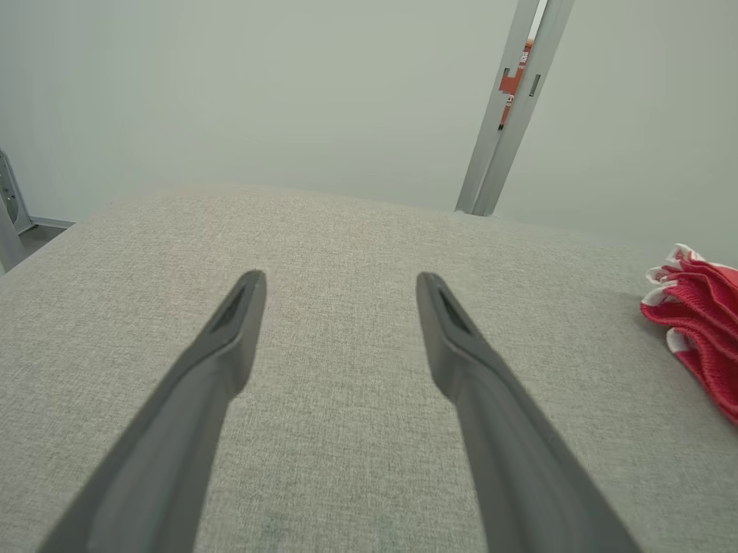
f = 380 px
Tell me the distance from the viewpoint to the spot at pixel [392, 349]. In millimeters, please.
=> Approximately 248mm.
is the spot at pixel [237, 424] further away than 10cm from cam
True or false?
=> true
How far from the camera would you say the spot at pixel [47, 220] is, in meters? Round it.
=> Estimated at 0.80m.
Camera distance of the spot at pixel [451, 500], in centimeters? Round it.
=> 18cm.
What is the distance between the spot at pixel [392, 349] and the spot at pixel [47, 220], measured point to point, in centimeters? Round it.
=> The distance is about 97cm.
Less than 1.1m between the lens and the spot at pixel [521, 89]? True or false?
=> true
